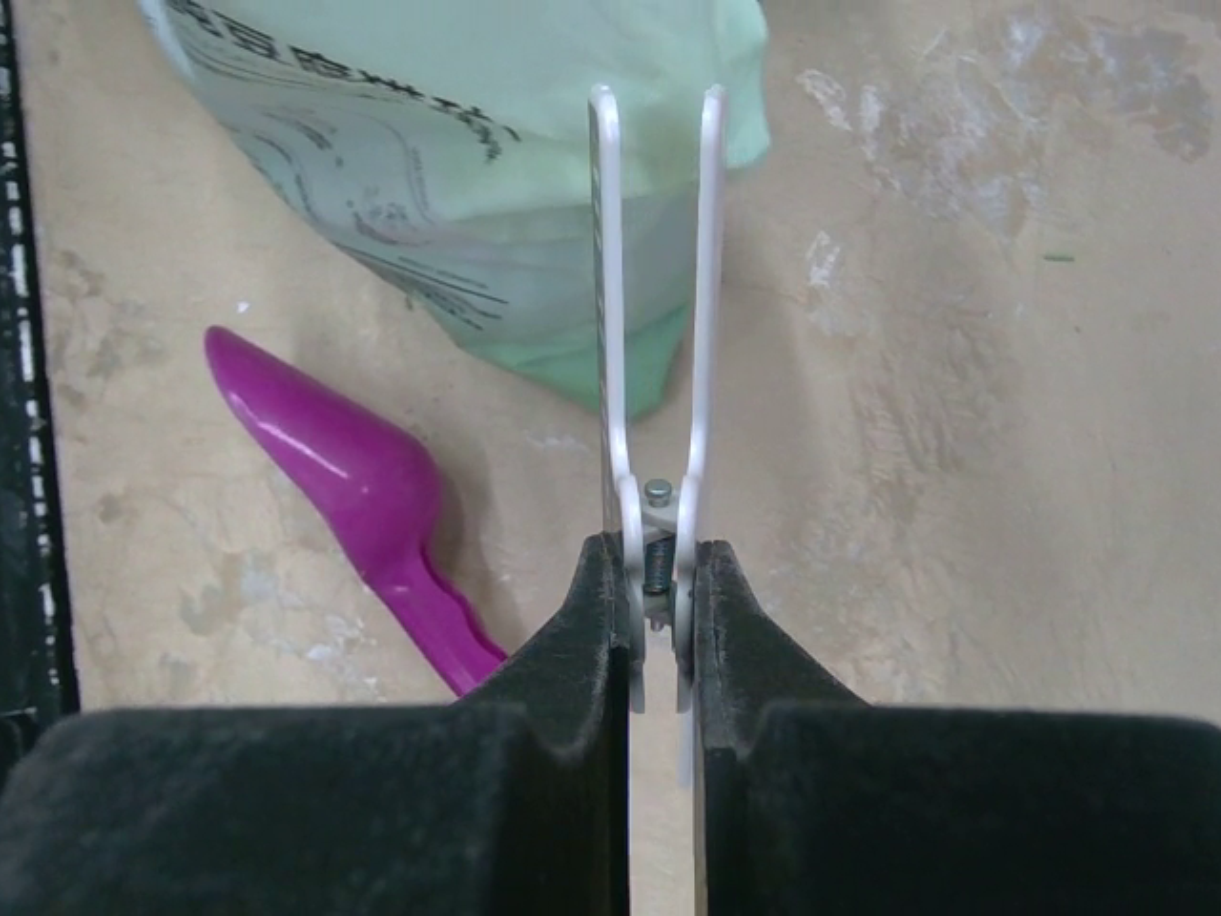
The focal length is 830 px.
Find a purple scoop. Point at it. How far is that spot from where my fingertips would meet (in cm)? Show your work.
Where the fingertips would meet: at (666, 556), depth ≈ 15.0 cm
Purple scoop: at (359, 466), depth ≈ 30.6 cm
Ahead = object depth − fingertip depth = 30.6 − 15.0 = 15.6 cm
Right of the fingertips ≈ -11.5 cm
Down from the fingertips ≈ -1.7 cm
Straight-line distance = √(ahead² + right² + down²) = √(15.6² + (-11.5)² + (-1.7)²) = 19.5 cm
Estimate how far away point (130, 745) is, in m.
0.033
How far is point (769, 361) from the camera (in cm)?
35.0
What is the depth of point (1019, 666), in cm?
32.9
